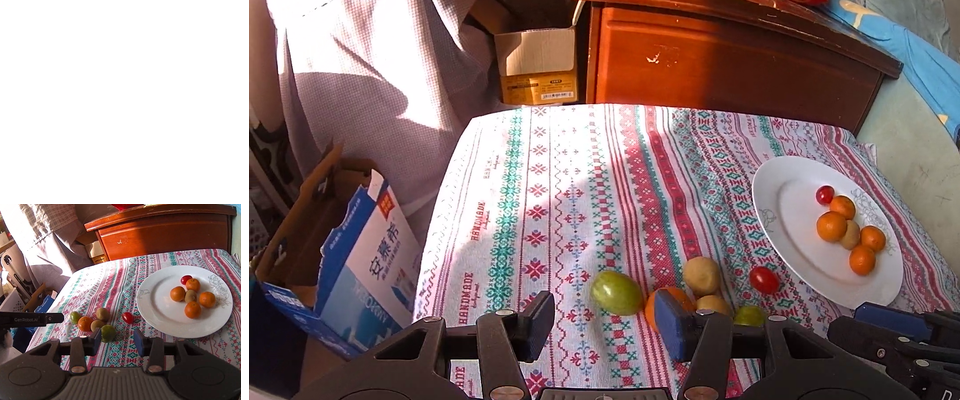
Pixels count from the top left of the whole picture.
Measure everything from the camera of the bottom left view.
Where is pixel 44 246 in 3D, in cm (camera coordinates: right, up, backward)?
(-36.0, 26.4, -50.5)

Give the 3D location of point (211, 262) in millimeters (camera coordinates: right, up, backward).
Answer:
(262, 112, -296)

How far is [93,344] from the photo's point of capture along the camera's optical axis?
0.092 m

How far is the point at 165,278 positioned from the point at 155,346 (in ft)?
0.815

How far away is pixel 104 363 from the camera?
0.654 feet

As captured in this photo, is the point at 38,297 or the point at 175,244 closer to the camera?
the point at 175,244

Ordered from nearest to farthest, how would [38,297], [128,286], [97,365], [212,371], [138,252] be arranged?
[212,371] → [97,365] → [128,286] → [138,252] → [38,297]

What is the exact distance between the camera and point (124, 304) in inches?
11.42

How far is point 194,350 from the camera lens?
2.75 inches

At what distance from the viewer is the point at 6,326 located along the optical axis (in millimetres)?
108

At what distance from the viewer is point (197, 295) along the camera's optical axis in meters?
0.232

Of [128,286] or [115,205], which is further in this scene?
[115,205]

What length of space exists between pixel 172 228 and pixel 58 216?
501mm

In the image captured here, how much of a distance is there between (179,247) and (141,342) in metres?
0.373

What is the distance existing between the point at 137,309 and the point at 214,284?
182 millimetres

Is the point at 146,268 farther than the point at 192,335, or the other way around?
the point at 146,268

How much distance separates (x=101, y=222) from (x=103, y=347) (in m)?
0.352

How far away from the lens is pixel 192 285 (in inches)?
9.10

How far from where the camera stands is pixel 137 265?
391 millimetres

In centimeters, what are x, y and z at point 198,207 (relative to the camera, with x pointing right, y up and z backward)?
(21.6, 25.7, -23.7)

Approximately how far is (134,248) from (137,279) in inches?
5.60

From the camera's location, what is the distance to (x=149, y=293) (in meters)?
0.276

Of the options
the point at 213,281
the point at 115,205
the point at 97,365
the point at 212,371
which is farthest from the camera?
the point at 115,205
